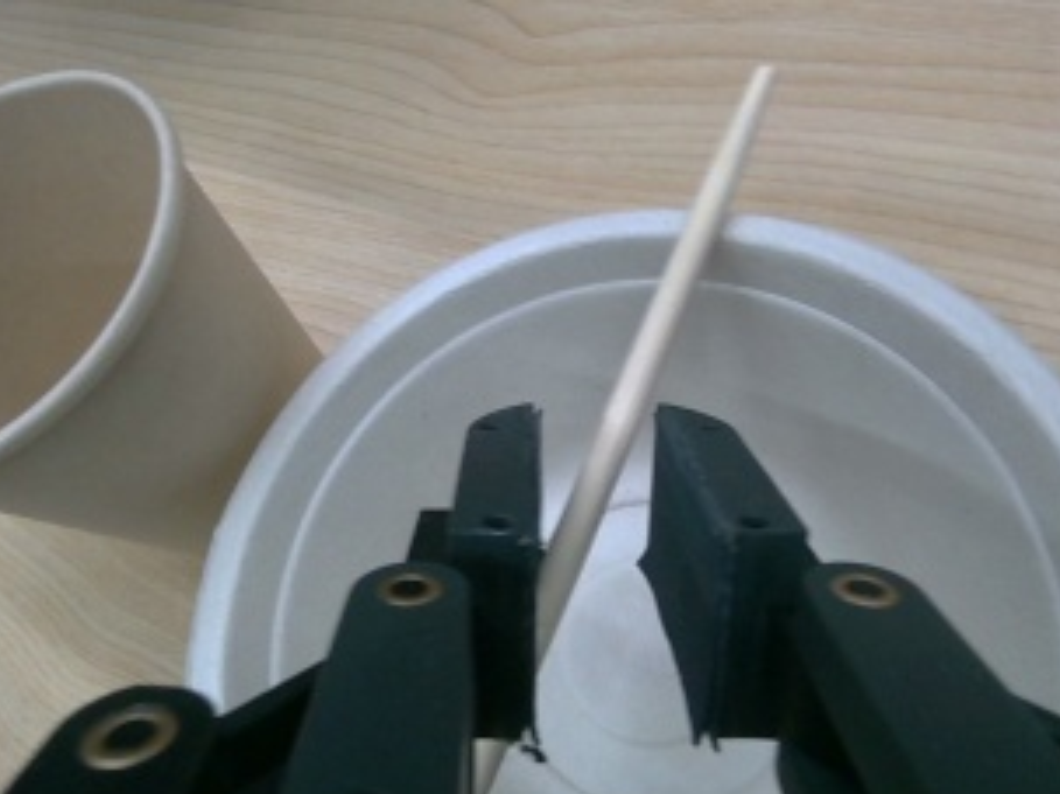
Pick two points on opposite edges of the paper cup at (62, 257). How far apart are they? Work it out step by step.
True span ≈ 7.2 cm
Edge pixels: (21, 517), (91, 75)
Span in pixels = √((91 - 21)² + (517 - 75)²) = 448 px
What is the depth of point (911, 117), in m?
0.180
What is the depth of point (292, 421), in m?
0.126
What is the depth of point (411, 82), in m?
0.231
